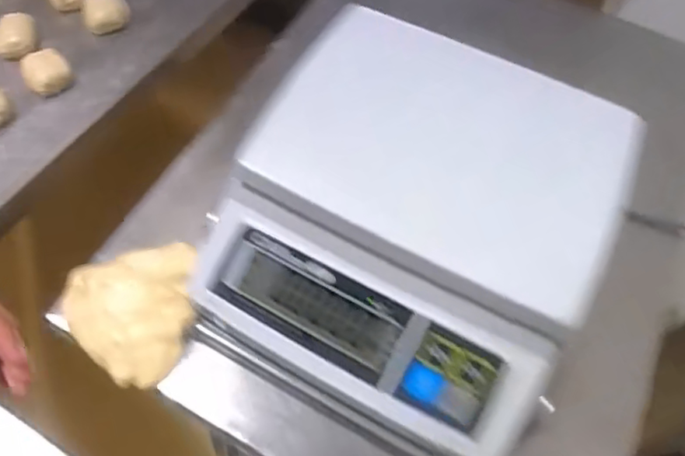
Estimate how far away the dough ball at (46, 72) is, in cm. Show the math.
Endpoints: (24, 82), (69, 64)
Actual span: about 5.7 cm
Span in the image = sqrt((69 - 24)^2 + (82 - 64)^2) = 48 px
Focal length: about 620 px
Distance = focal length * actual span / span in the image = 620 * 5.7 / 48 = 73.6 cm
